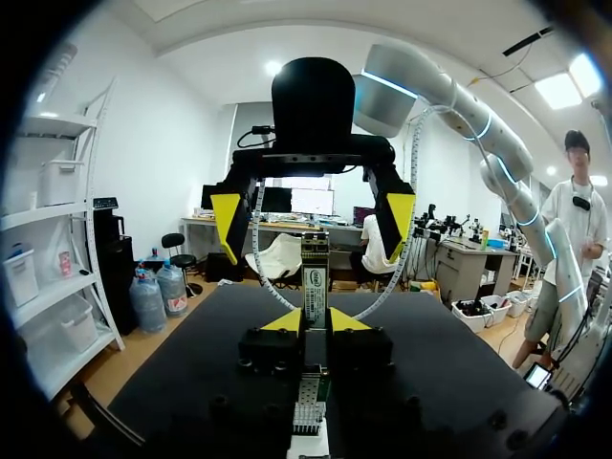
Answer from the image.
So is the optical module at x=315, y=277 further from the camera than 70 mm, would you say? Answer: Yep.
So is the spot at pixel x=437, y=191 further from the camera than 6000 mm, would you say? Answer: Nope.
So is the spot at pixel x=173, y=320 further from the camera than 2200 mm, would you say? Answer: Nope.
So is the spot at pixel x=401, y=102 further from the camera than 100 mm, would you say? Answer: Yep.
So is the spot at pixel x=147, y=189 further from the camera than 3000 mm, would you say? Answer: Nope.
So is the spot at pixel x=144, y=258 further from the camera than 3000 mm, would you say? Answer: Nope.
